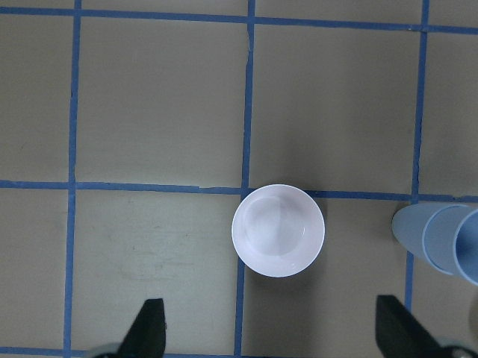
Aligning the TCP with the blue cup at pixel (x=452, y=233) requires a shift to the right.
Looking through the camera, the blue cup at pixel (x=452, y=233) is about 34.2 cm away.
